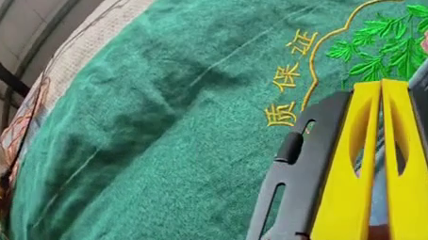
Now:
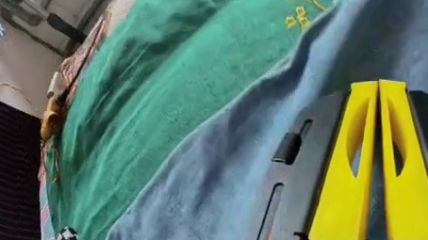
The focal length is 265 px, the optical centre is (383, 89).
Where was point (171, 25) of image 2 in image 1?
[121, 130]
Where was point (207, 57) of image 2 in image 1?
[177, 193]
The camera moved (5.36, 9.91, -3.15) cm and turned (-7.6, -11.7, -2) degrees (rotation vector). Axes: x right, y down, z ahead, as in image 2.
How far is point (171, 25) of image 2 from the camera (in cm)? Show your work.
Same point in image 1: (121, 130)
Lens distortion: too large to triangulate
Estimated depth ~ 31.2 cm
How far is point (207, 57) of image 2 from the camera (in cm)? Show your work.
Same point in image 1: (177, 193)
Lens distortion: too large to triangulate
Estimated depth ~ 27.0 cm
